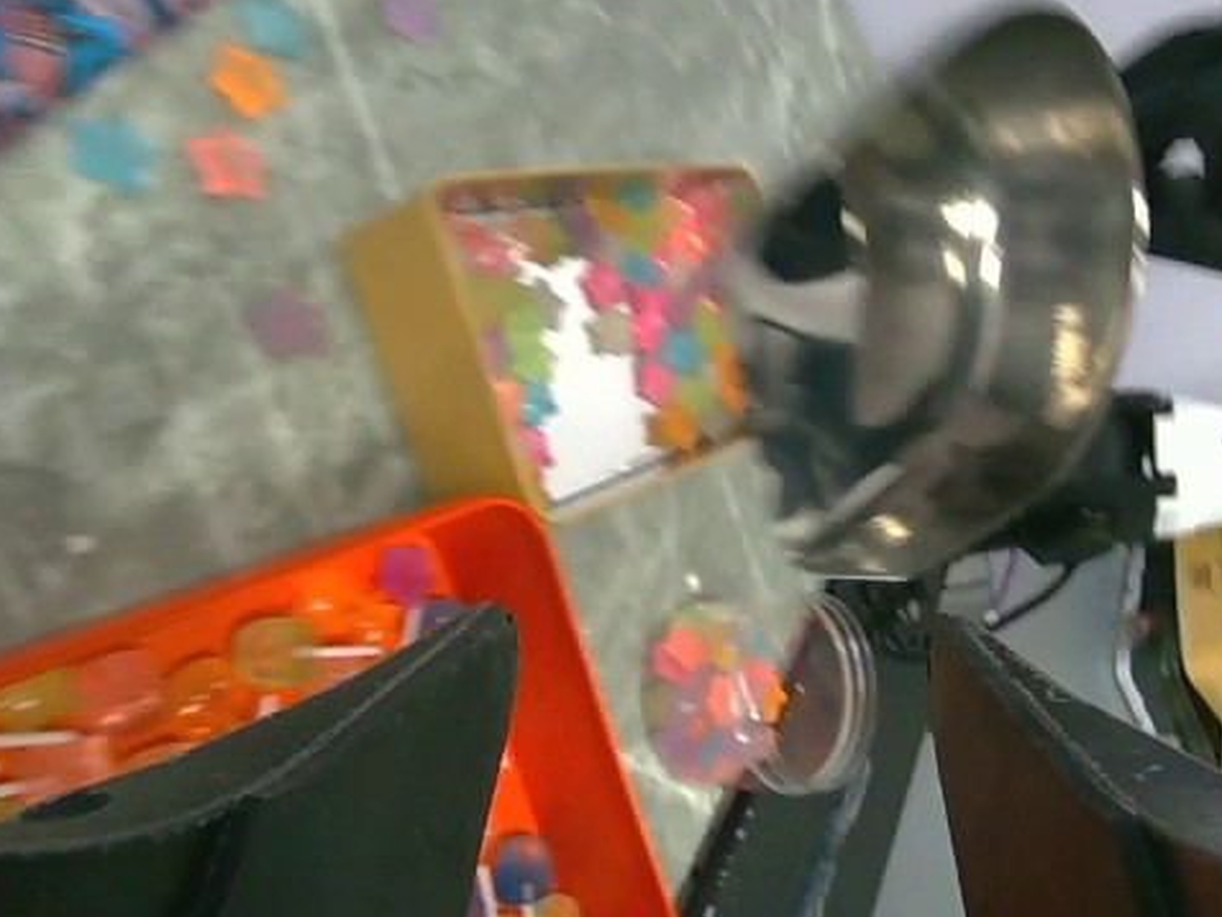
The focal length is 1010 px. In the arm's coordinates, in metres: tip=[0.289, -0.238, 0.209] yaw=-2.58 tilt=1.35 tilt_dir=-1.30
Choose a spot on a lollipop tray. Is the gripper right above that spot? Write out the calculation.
Lollipop tray: pixel (231, 649)
Going straight down, the gripper lands at: (172, 714)
Error right in the image ≈ 0.013 m
Error up in the image ≈ 0.020 m
Image right, in the arm's axes = (cos(yaw), sin(yaw)) = (cos(-2.58), sin(-2.58)) = (-0.846, -0.533)
Image up, in the arm's axes = (-sin(yaw), cos(yaw)) = (0.533, -0.846)
Move = error right × image right + error up × image up = 0.013 × (-0.846, -0.533) + 0.020 × (0.533, -0.846) = (0.000, -0.024) m
Goal = tip + move = (0.289, -0.238) + (0.000, -0.024) = (0.289, -0.262) m
Distance to move = √(0.000² + (-0.024)²) = 0.024 m
Lined up (within 0.02 m)? 0.024 ≥ 0.02, so no
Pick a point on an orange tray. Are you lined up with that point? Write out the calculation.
Orange tray: pixel (562, 787)
Going straight down, the gripper lands at: (172, 714)
Error right in the image ≈ 0.122 m
Error up in the image ≈ -0.012 m
Image right, in the arm's axes = (cos(yaw), sin(yaw)) = (cos(-2.58), sin(-2.58)) = (-0.846, -0.533)
Image up, in the arm's axes = (-sin(yaw), cos(yaw)) = (0.533, -0.846)
Move = error right × image right + error up × image up = 0.122 × (-0.846, -0.533) + (-0.012) × (0.533, -0.846) = (-0.110, -0.055) m
Goal = tip + move = (0.289, -0.238) + (-0.110, -0.055) = (0.179, -0.293) m
Distance to move = √((-0.110)² + (-0.055)²) = 0.123 m
Lined up (within 0.02 m)? 0.123 ≥ 0.02, so no
